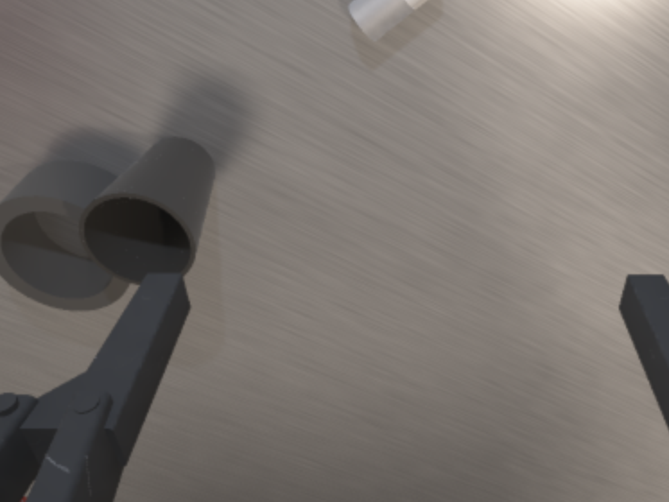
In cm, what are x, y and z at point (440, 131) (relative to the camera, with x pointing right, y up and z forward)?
(7.3, 8.1, 43.2)

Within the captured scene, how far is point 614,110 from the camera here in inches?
16.11

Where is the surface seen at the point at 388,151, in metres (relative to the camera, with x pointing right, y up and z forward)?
(0.038, 0.069, 0.444)

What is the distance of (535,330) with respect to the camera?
1.741 feet

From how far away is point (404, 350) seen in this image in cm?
55.8

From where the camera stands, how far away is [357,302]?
52.9 cm

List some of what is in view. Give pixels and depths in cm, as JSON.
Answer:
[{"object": "cup", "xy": [144, 226], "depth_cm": 44.5}]

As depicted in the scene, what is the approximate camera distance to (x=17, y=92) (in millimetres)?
447

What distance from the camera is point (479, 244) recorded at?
484 millimetres

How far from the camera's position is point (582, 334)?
0.528 meters

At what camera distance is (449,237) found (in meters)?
0.482
